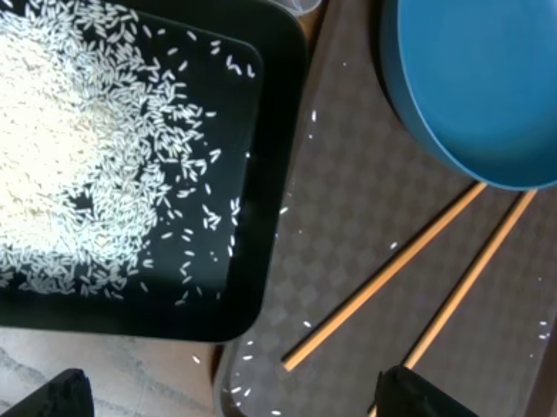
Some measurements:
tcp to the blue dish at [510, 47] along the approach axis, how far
Roughly 29.4 centimeters ahead of the tips.
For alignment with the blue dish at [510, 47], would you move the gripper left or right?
Looks like right.
